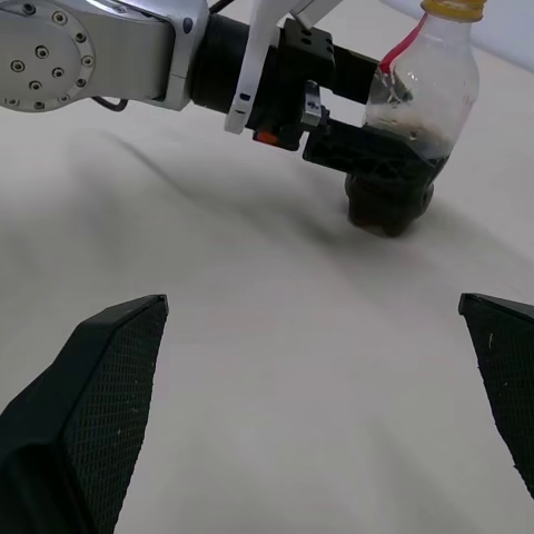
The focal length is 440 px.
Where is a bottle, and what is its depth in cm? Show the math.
Pixel: (425, 82)
Endpoints: (370, 90), (460, 130)
Size in the image = sqrt((460 - 370)**2 + (130 - 90)**2) = 98 px
True size ~ 5.9 cm
Depth = focal length * true size / size in the image = 440 * 5.9 / 98 = 26.5 cm
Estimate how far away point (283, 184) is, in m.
0.341
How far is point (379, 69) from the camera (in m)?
0.254
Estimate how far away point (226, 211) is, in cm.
31.3
